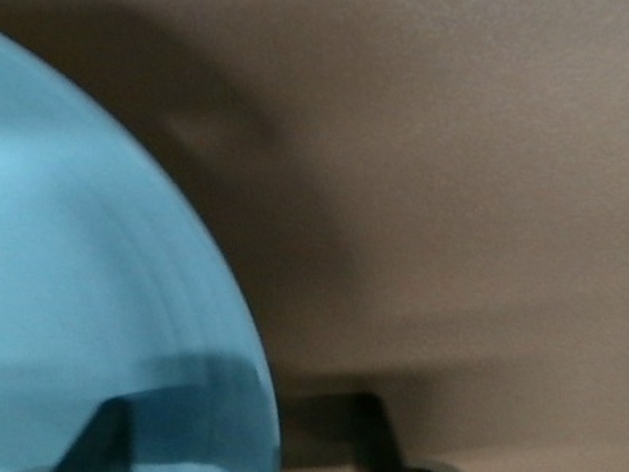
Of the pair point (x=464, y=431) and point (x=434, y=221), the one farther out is point (x=464, y=431).
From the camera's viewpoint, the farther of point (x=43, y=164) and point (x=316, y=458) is point (x=316, y=458).
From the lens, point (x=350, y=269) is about 137 millimeters away.
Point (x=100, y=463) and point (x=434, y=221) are 87 millimeters apart.
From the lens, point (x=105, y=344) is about 137 millimeters away.
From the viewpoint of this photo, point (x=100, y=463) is 131 millimeters away.
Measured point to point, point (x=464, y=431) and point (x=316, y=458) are 37 millimeters apart.
